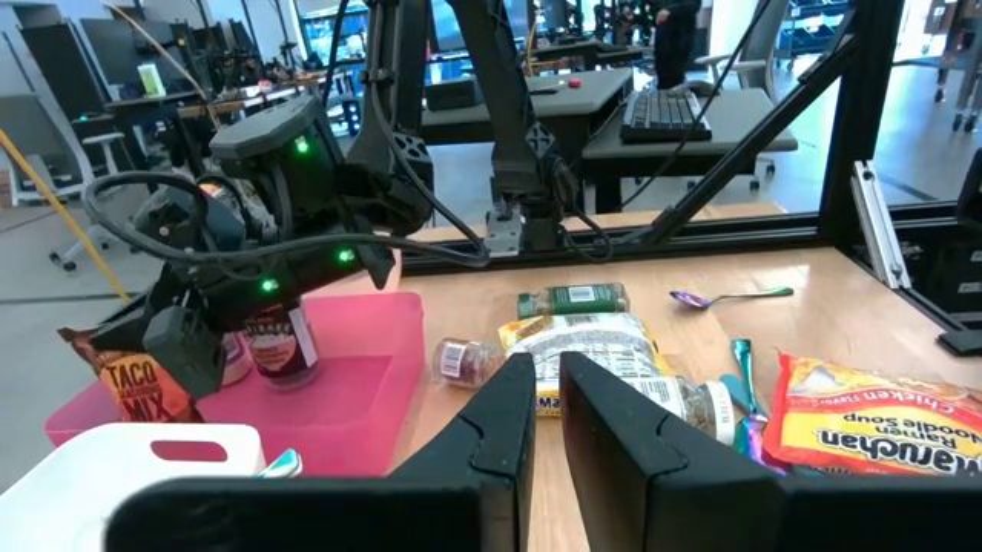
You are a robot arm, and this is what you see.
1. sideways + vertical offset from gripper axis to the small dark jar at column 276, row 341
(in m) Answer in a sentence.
The alignment correction needed for the small dark jar at column 276, row 341 in the end effector's frame is 0.208 m left and 0.149 m down.
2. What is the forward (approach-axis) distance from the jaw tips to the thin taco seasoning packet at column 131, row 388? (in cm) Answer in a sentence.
The approach-axis offset between the TCP and the thin taco seasoning packet at column 131, row 388 is 23.5 cm.
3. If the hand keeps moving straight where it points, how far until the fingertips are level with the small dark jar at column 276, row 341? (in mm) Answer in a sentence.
The approach depth from the fingertips to the small dark jar at column 276, row 341 is about 305 mm.
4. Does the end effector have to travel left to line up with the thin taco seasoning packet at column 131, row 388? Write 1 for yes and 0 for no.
1
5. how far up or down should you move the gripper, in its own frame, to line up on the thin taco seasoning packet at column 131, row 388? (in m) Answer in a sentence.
In the end effector's frame, the vertical correction needed to align with the thin taco seasoning packet at column 131, row 388 is 0.155 m down.
